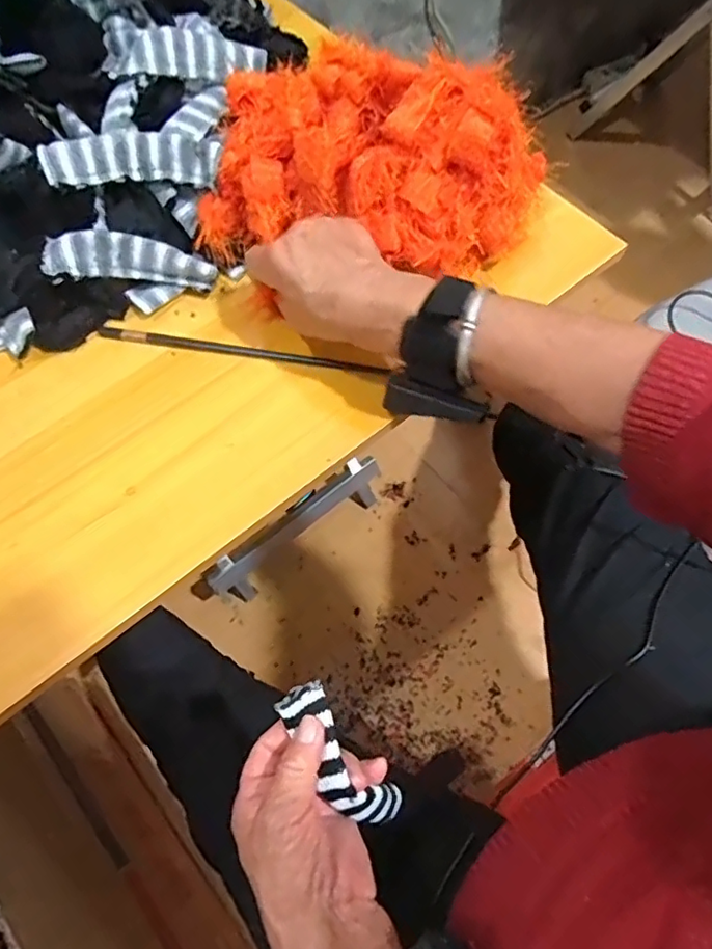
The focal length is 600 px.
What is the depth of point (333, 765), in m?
0.350
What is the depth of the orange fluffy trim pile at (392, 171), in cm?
43.1
